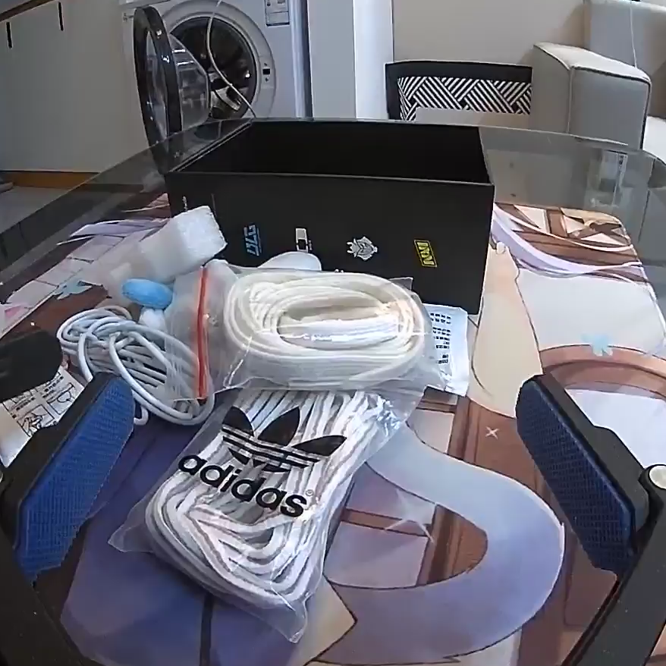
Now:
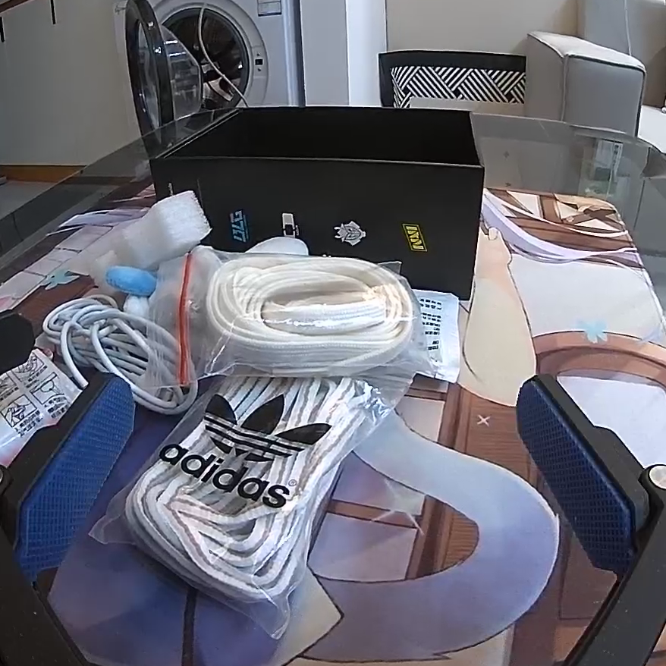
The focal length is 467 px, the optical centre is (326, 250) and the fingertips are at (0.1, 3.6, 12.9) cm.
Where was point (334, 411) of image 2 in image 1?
[349, 423]
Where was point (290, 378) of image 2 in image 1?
[306, 392]
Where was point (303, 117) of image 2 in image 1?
[315, 132]
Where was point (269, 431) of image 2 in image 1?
[285, 442]
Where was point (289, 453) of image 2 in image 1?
[305, 464]
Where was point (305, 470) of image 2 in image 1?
[321, 480]
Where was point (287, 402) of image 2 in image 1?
[303, 414]
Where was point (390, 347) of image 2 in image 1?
[402, 361]
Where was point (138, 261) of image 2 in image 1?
[154, 274]
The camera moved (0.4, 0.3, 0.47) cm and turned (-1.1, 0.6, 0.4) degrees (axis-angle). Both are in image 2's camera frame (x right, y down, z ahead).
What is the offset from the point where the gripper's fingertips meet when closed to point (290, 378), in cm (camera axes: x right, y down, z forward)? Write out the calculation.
Same point in image 1: (306, 392)
Lens distortion: small
Without the rotation = (306, 392) rotated by (1.1, -0.6, -0.4) degrees = (302, 382)
Disparity in x = 302 − 290 = 12 px
Pixels from centre = 302 − 326 = -24 px
Depth = (focal length × move right − pixels from centre × move ahead) ÷ disparity = (467 × 0.4 − (-24) × 0.47) ÷ 12 = (186.8 − (-11.28)) ÷ 12 = 198.08 ÷ 12 = 16.5 cm
Right of the camera ≈ -1.3 cm
Down from the camera ≈ 4.7 cm
From the fingertips = (right, down, depth) − fingertips = (-1.3, 4.7, 16.5) − (0.1, 3.6, 12.9) = (-1.4, 1.1, 3.6) cm
Between the fingers? no
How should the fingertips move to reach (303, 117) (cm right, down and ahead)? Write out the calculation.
Same point in image 1: (315, 132)
Lens distortion: small
Without the rotation = (315, 132) rotated by (1.1, -0.6, -0.4) degrees = (309, 122)
Disparity in x = 309 − 303 = 6 px, too small to triangulate
Estimated depth ≈ 33.0 cm
Right of the camera ≈ -1.6 cm
Down from the camera ≈ -9.7 cm
From the fingertips = (right, down, depth) − fingertips = (-1.6, -9.7, 33.0) − (0.1, 3.6, 12.9) = (-1.7, -13.3, 20.1) cm
Between the fingers? no
